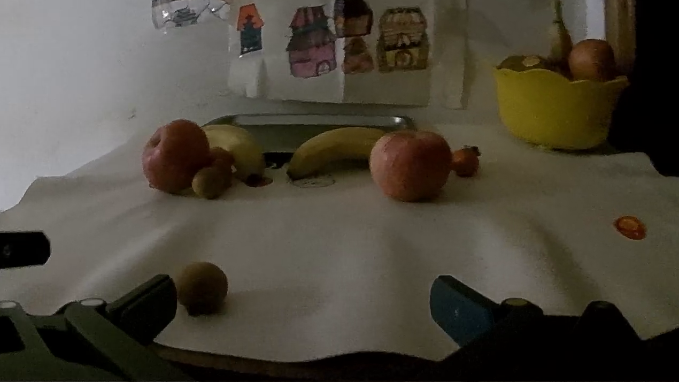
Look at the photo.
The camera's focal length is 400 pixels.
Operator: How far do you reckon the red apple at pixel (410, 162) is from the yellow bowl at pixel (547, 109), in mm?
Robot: ~244 mm
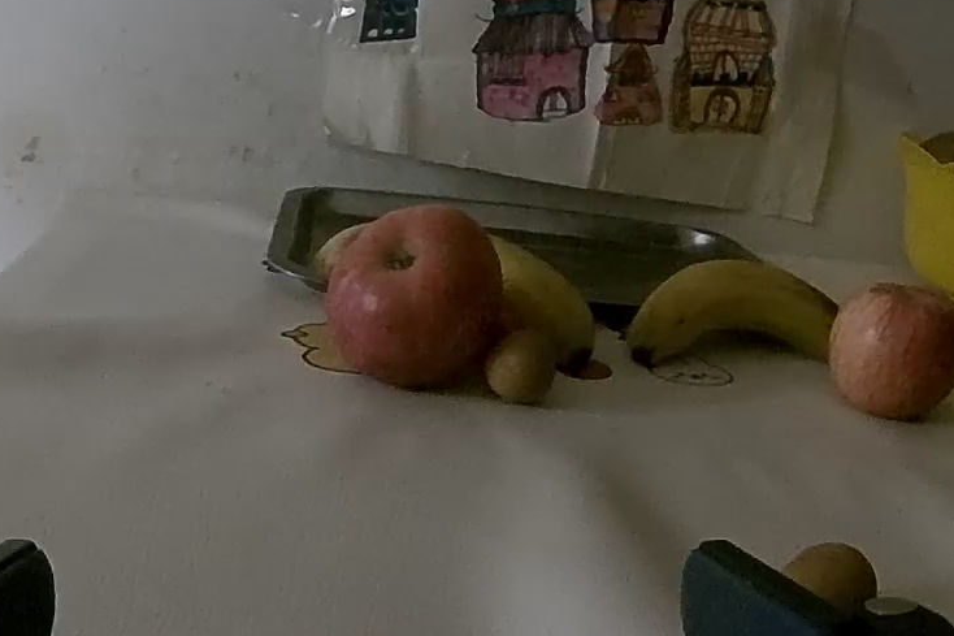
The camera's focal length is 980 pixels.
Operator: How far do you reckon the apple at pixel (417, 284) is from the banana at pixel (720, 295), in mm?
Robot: ~176 mm
